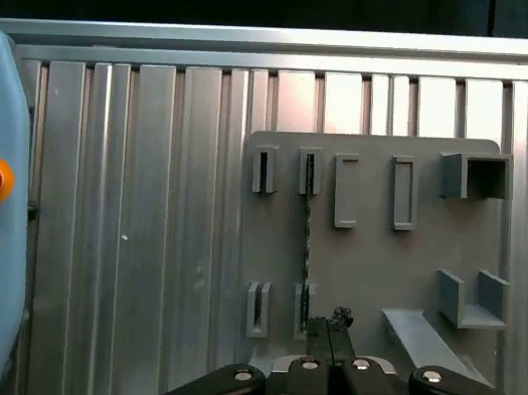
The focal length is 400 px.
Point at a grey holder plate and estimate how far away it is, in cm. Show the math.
Location: (404, 238)
Endpoints: (243, 250), (497, 260)
Size in pixels = sqrt((497 - 243)^2 + (260 - 250)^2) = 254 px
Physical size ≈ 20.9 cm
Distance = focal length * physical size / size in pixels = 400 * 20.9 / 254 = 32.9 cm
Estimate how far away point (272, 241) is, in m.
0.328
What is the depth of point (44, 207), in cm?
33.6
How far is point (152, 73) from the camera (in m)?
0.340
